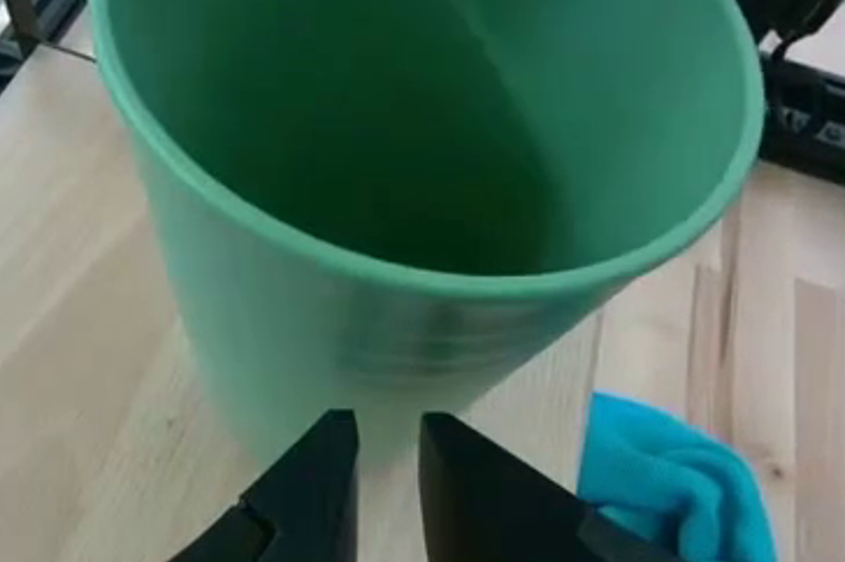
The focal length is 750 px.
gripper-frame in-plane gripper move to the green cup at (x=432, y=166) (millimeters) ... right by 13, up by 30
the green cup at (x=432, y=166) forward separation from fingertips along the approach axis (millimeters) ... 63
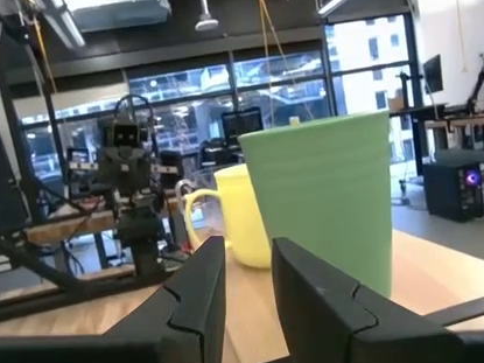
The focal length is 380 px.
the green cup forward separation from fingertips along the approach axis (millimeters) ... 81
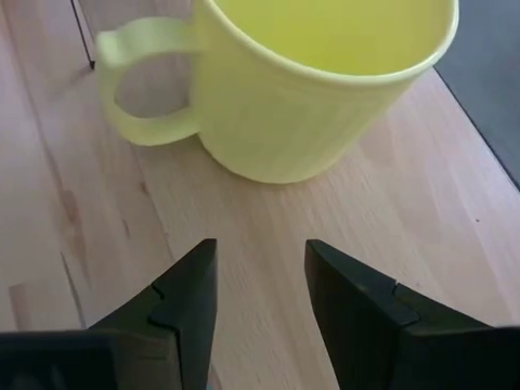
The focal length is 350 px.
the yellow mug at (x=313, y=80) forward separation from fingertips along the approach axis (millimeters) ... 7
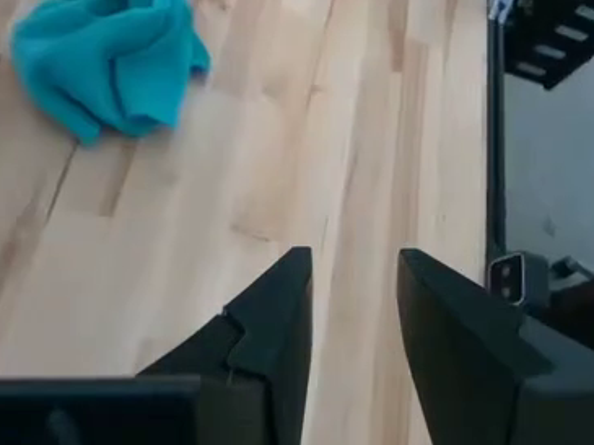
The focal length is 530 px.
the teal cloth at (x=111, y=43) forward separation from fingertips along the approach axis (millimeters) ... 312
